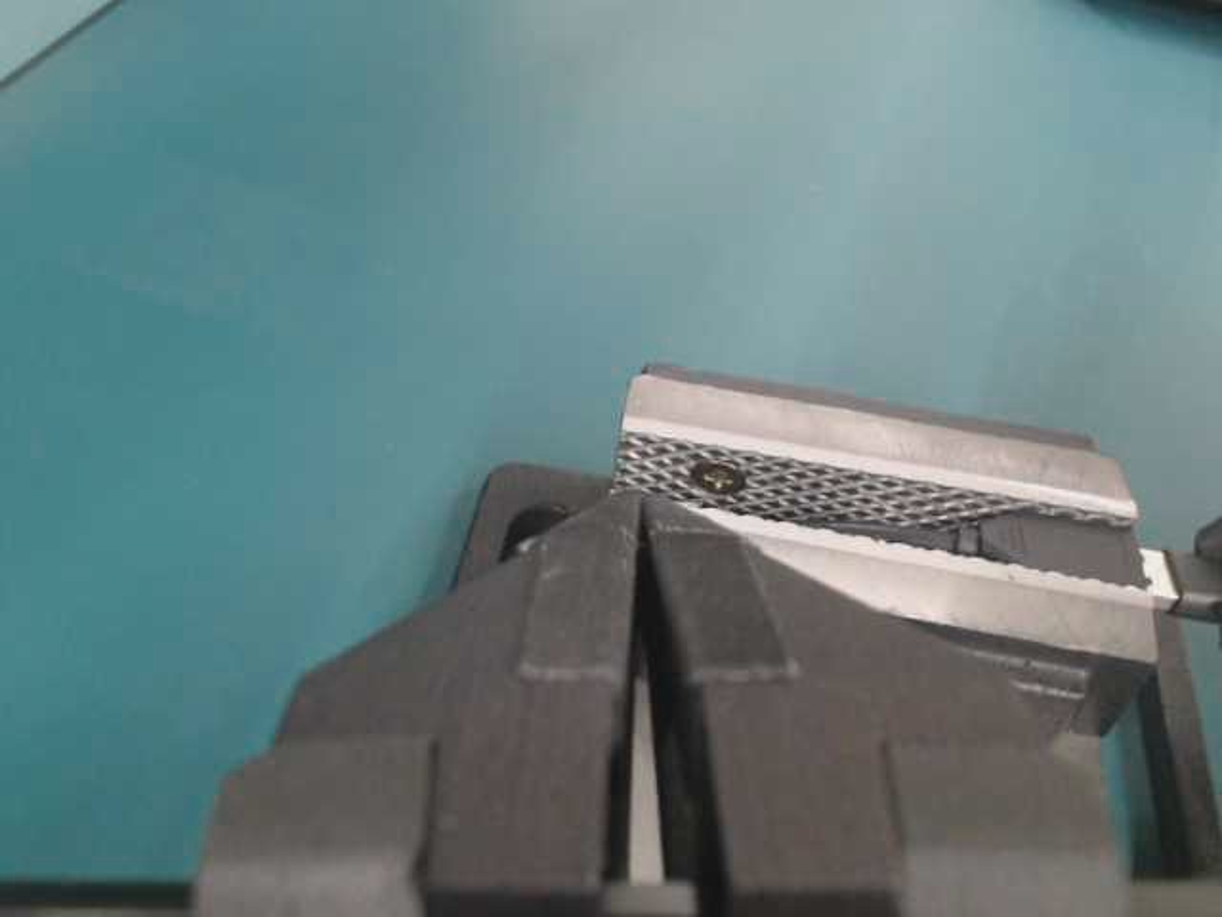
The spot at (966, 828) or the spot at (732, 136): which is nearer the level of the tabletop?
The spot at (732, 136).

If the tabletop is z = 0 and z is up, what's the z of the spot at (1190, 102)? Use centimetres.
0.0cm.

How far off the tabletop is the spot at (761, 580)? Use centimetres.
15.8cm.

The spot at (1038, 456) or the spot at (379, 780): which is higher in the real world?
The spot at (379, 780).

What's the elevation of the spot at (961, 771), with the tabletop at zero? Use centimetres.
17.4cm.

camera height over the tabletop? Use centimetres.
23.2cm.

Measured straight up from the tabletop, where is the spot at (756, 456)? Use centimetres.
5.5cm.

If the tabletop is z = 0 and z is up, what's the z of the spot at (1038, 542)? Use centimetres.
5.4cm.

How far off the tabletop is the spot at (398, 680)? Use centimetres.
16.4cm.

